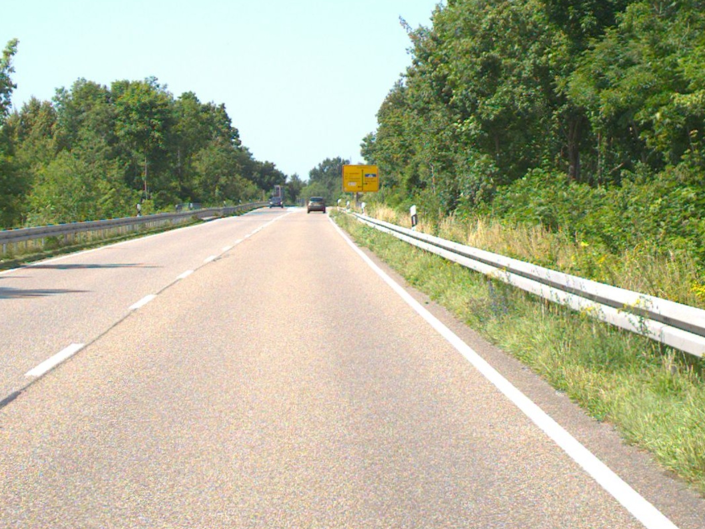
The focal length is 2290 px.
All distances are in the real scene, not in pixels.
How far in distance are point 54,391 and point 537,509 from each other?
22.9 ft

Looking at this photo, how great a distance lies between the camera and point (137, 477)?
12.1m

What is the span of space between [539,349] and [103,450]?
26.7 ft

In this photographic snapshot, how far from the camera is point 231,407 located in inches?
640

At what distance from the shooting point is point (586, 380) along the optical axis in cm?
1728

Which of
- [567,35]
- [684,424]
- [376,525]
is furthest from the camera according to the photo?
[567,35]

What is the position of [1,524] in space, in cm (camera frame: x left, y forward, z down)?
(161, 1045, 118)

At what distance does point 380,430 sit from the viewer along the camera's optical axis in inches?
577

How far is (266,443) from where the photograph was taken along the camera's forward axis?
1392 cm

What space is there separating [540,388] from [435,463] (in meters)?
5.02

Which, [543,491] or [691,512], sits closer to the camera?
[691,512]

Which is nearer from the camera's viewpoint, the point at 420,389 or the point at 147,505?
the point at 147,505

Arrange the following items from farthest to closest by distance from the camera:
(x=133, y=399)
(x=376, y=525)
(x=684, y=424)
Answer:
(x=133, y=399)
(x=684, y=424)
(x=376, y=525)

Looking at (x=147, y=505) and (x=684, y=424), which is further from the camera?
(x=684, y=424)

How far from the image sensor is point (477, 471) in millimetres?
12581

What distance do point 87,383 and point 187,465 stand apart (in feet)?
18.3

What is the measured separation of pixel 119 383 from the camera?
60.0 feet

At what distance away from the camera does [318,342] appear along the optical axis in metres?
23.2

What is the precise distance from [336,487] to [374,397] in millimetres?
5188

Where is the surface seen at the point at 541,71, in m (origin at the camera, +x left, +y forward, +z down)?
(-5.19, 63.01, -5.29)

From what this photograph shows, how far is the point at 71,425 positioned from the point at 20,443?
114cm

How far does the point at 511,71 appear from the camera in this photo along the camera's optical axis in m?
65.4

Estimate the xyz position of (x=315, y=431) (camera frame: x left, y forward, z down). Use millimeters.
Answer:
(237, 14640, 1057)
